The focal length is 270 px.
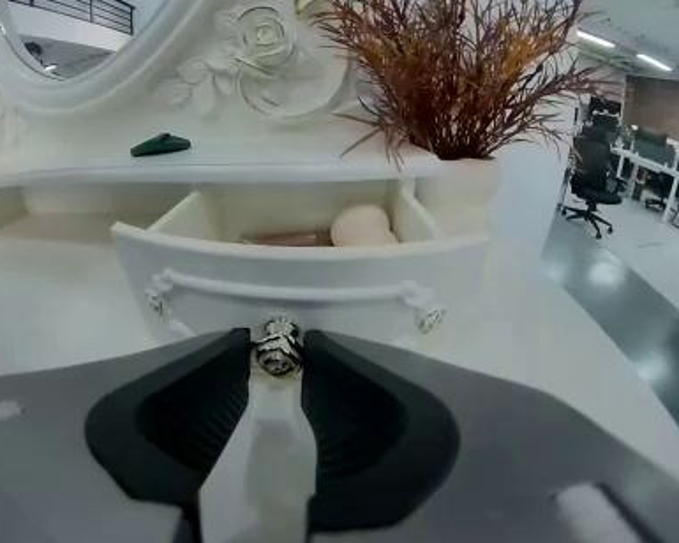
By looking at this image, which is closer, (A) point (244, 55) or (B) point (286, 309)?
(B) point (286, 309)

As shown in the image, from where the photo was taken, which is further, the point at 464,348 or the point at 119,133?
the point at 119,133

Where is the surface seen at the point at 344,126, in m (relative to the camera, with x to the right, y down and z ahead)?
(0.010, -0.146, 0.245)

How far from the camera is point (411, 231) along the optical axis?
0.153 metres

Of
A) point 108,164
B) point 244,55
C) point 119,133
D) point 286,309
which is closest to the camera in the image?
point 286,309

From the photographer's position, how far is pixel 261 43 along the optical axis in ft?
0.586

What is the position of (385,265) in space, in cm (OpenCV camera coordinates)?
(1.9, -0.2, 11.4)

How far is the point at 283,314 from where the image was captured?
0.118 metres

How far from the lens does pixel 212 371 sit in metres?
0.083

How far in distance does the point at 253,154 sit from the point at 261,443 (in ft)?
0.579

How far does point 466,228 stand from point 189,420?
0.253 metres

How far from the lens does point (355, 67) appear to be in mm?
213

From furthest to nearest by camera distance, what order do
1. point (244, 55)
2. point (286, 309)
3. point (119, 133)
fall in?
1. point (119, 133)
2. point (244, 55)
3. point (286, 309)

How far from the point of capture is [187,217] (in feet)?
0.509

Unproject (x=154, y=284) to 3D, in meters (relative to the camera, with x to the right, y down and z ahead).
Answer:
(-0.087, 0.010, 0.110)

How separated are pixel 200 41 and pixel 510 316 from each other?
1.203 ft

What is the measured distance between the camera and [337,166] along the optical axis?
0.152 meters

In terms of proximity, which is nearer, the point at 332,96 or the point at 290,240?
the point at 290,240

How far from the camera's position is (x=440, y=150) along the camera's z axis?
0.666 feet

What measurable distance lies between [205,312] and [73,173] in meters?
0.192

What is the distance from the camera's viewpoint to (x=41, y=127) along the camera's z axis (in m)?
0.184

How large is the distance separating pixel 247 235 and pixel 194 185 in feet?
0.177
